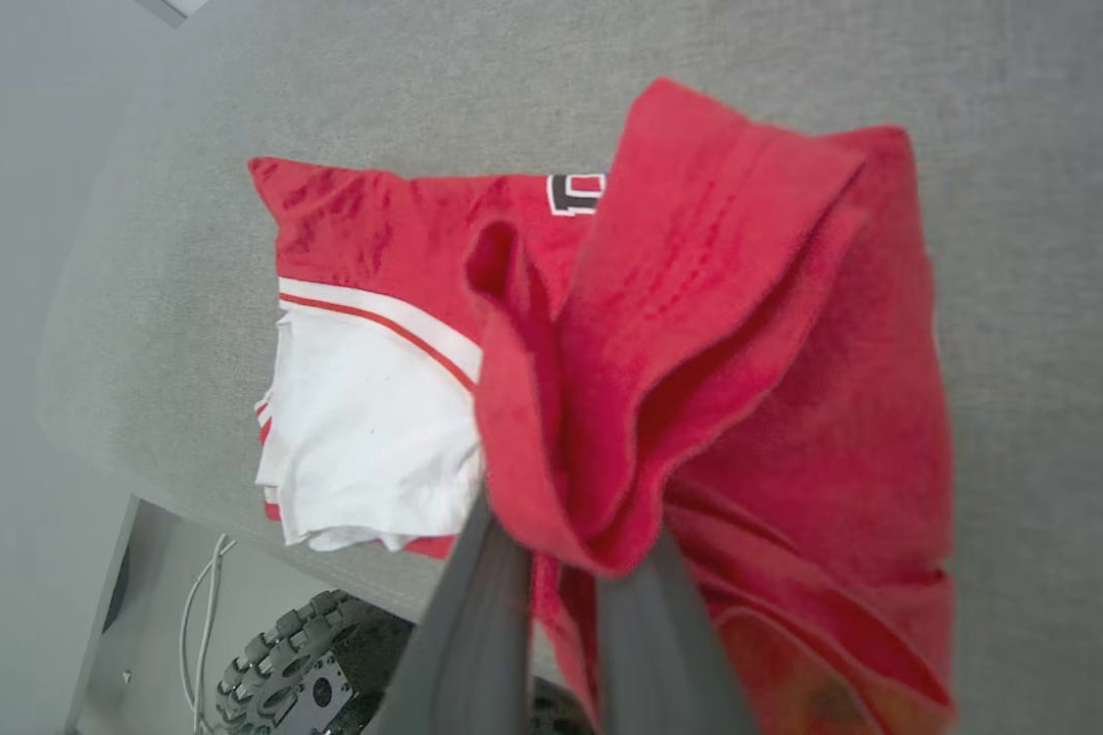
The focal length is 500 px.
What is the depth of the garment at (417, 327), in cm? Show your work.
Physical size ≈ 15.9 cm
Edge pixels: (407, 543), (425, 178)
Size in pixels = √((425 − 407)² + (543 − 178)²) = 365 px
Distance from the camera = focal length × physical size ÷ size in pixels = 500 × 15.9 ÷ 365 = 21.8 cm
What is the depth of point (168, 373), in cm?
32.8
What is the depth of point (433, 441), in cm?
20.2
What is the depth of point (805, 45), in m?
0.177
